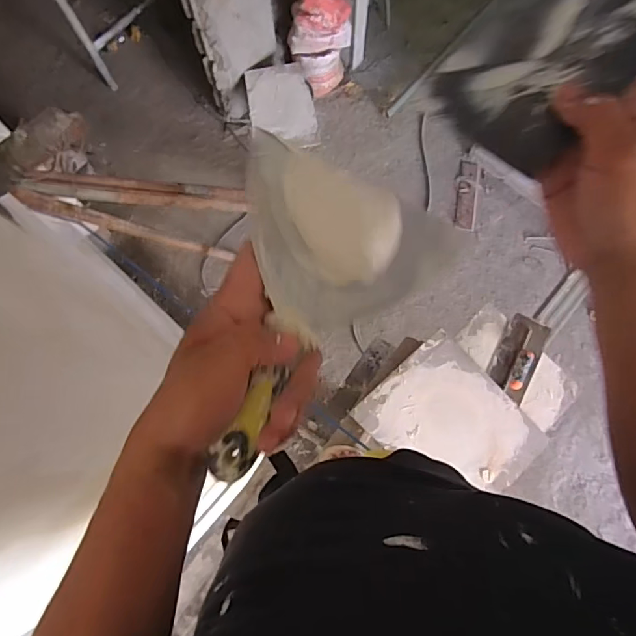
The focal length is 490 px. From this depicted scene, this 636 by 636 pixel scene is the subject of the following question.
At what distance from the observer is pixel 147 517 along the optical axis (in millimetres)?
311

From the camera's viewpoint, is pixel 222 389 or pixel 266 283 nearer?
pixel 222 389

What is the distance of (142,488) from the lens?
0.308 meters

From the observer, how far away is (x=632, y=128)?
0.285 m

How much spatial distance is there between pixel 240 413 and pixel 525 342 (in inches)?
54.71

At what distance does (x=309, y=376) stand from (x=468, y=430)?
126.8 centimetres

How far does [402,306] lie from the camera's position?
2.888 meters

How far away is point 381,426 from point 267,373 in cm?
120.9

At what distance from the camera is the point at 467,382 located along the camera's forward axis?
146.1 centimetres

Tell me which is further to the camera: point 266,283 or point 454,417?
point 454,417

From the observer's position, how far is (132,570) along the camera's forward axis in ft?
1.033

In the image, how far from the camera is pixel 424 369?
146.6cm

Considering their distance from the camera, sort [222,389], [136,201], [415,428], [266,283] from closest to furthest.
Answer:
[222,389]
[266,283]
[415,428]
[136,201]

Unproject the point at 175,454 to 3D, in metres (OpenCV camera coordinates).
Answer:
(-0.087, 0.084, 0.301)

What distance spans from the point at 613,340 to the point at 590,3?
0.217 meters

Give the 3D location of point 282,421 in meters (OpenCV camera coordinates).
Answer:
(-0.021, 0.060, 0.287)

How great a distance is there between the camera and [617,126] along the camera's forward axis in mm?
288

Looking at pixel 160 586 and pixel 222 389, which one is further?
pixel 160 586

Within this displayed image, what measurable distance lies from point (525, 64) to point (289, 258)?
20.7cm

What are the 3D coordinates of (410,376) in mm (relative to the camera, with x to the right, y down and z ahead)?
(275, 174, 1469)

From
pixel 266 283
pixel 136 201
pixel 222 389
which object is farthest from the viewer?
pixel 136 201

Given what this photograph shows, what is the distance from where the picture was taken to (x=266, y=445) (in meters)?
0.288

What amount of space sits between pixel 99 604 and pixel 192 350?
0.178 metres
